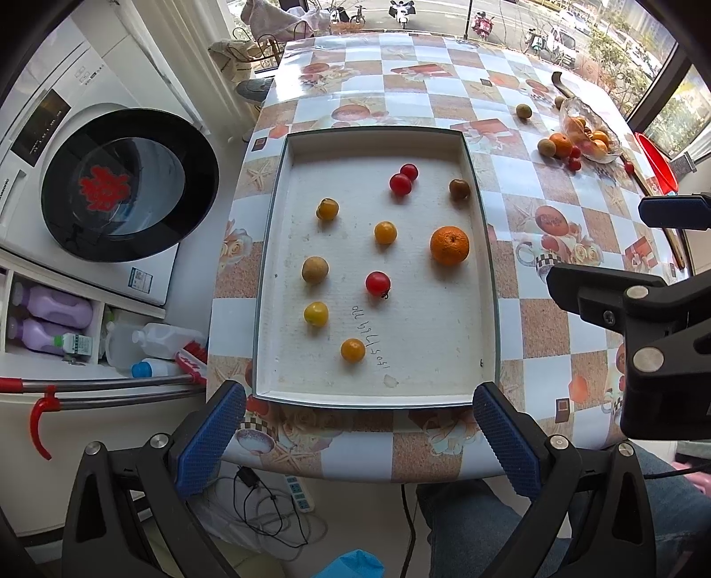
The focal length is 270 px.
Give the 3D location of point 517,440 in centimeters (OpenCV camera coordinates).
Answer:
(5.1, 4.3, 6.8)

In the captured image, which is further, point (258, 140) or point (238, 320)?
point (258, 140)

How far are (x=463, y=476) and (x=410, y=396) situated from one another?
10.4 cm

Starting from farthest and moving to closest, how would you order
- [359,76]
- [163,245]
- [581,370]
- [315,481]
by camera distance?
[315,481] > [163,245] > [359,76] > [581,370]

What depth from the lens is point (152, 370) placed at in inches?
24.06

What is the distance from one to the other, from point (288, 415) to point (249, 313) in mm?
110

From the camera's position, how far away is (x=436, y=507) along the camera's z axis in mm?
345

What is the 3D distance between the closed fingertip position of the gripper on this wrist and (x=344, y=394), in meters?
0.121

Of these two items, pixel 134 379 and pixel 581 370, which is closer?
pixel 581 370

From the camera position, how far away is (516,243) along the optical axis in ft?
0.854

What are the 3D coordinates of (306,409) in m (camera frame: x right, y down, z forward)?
(-0.048, 0.098, 0.239)

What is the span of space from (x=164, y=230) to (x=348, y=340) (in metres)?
0.713

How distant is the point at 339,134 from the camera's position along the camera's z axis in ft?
0.906

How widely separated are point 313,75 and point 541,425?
0.597 m

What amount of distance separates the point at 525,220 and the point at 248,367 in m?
0.344

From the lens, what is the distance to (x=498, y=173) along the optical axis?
0.918ft

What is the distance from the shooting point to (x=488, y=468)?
0.692 feet

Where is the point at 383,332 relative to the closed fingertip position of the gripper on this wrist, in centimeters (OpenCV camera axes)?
(2.4, -0.9, 11.8)

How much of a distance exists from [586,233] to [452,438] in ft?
0.987

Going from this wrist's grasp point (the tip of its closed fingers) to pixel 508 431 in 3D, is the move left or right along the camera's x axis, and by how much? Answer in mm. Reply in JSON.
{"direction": "right", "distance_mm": 51}

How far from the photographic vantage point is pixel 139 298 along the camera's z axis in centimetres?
72.5

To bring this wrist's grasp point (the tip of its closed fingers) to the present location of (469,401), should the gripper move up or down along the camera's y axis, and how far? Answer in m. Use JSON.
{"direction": "down", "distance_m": 0.047}

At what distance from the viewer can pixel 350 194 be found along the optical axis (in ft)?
0.927

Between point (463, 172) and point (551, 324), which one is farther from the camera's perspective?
point (463, 172)

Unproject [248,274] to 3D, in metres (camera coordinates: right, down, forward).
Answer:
(-0.118, -0.032, 0.278)

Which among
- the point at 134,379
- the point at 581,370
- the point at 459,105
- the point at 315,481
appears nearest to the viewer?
the point at 581,370

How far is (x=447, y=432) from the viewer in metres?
0.224
